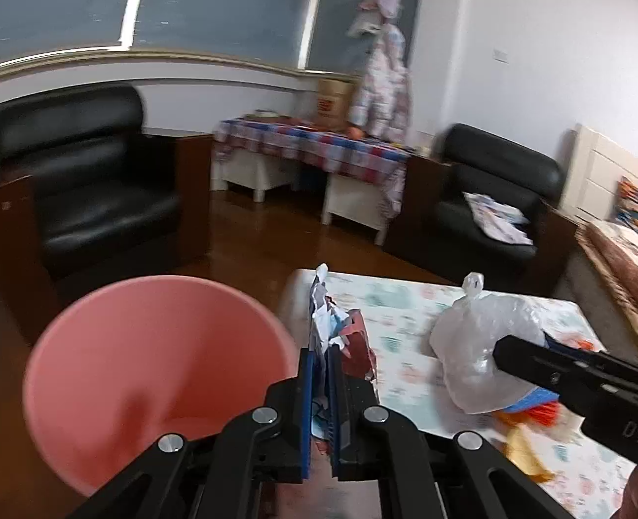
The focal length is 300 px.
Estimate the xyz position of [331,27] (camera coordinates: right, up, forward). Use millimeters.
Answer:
(104, 1929, 1986)

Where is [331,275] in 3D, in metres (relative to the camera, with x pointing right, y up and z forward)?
(0.016, -0.020, 0.379)

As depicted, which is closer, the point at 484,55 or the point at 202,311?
the point at 202,311

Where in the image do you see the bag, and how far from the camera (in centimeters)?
(480, 341), 13.3 centimeters

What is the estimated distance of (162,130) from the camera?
1.157 metres

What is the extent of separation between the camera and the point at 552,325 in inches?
14.91

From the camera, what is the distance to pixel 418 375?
273 mm

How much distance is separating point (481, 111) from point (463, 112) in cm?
13.0

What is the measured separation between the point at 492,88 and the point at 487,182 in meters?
0.705

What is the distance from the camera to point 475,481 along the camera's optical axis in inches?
1.84

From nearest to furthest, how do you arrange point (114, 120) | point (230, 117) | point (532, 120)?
point (114, 120) → point (532, 120) → point (230, 117)

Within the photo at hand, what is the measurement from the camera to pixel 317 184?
2.260 m

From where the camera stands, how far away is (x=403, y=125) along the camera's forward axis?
1788 millimetres

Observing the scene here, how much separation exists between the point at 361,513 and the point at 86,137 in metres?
1.532

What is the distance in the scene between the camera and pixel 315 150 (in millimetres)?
1627

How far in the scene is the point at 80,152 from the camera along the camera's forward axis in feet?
3.099

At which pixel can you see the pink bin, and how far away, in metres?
(154, 376), 0.305 metres

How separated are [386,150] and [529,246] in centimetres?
83.6

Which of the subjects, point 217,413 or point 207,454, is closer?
point 207,454
